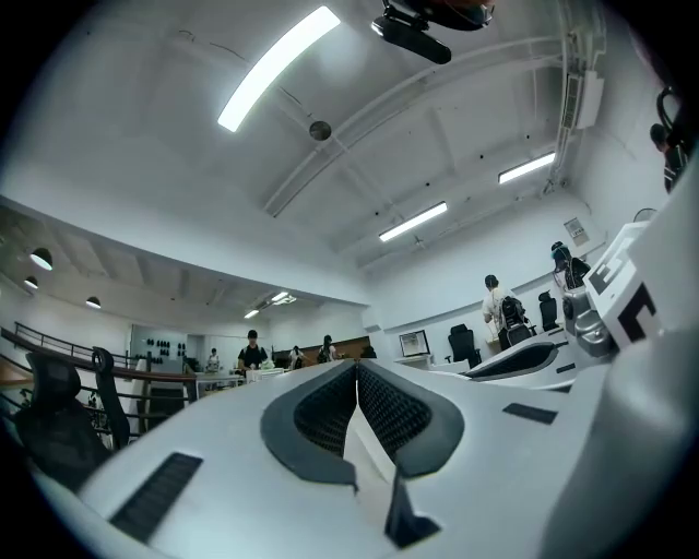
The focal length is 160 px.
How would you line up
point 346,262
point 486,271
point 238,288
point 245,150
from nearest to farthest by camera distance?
point 245,150, point 486,271, point 346,262, point 238,288

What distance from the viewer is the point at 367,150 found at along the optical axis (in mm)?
1844

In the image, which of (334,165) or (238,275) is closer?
(238,275)

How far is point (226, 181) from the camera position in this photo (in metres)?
1.818

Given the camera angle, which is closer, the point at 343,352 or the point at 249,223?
the point at 249,223

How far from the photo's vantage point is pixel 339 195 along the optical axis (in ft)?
8.103

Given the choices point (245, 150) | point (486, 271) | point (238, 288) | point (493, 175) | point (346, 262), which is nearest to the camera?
point (245, 150)

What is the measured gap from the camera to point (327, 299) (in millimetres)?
3019

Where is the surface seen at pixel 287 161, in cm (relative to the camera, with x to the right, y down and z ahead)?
(-85.6, -155.1, 181.4)

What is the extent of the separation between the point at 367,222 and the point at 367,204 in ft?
1.446

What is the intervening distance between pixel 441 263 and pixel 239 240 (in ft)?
11.995

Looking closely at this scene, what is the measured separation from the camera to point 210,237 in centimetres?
152.4

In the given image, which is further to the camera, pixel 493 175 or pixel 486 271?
pixel 486 271

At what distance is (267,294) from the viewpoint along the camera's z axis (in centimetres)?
452.3

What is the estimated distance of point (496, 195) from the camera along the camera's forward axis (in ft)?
7.896

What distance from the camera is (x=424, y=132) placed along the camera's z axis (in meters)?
1.627

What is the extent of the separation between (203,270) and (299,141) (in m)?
1.863

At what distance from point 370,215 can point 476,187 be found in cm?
205.3

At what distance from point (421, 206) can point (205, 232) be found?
3.290 metres

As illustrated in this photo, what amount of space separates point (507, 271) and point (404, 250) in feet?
7.093

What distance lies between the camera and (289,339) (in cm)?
526.8

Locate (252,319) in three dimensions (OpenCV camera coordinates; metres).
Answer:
(-3.434, 1.391, 5.075)

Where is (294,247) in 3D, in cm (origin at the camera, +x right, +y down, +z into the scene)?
(-96.6, -52.3, 260.7)
